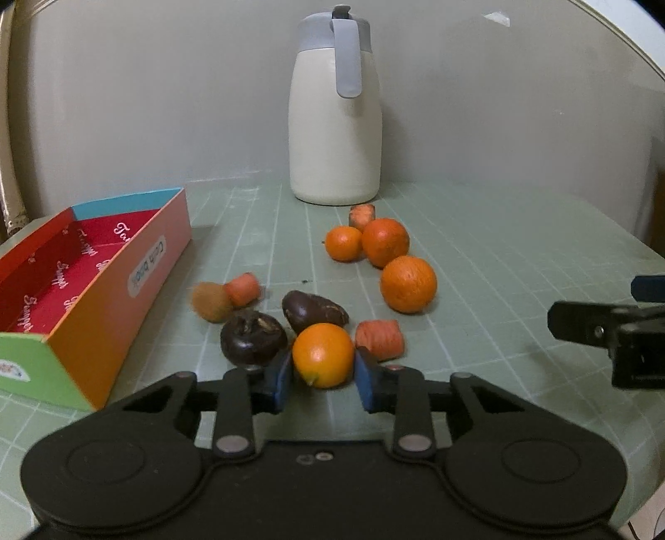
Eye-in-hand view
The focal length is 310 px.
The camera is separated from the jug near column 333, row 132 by 34.4 centimetres.
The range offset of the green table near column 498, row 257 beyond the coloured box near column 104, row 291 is 13.7 centimetres.
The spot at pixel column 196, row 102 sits 43.8 centimetres from the camera.
